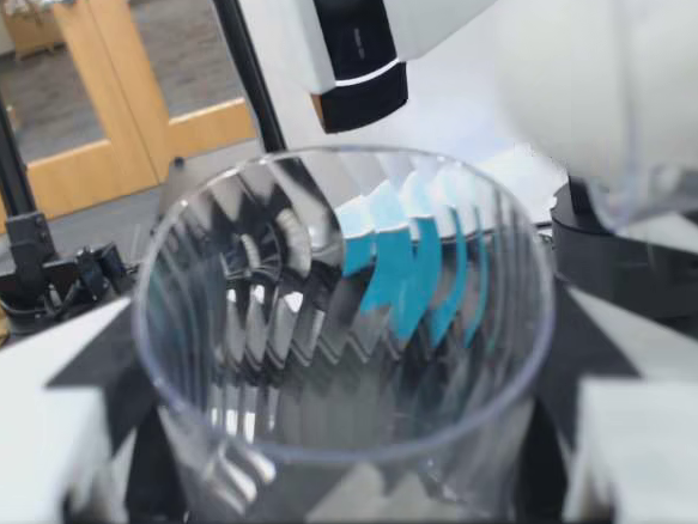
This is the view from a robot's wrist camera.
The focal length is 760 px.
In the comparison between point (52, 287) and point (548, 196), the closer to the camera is point (52, 287).
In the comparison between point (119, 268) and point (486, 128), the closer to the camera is point (119, 268).
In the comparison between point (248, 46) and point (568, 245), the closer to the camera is point (568, 245).
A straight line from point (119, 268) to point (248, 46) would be 26.2 centimeters long.
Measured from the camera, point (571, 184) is 59.5 centimeters away.
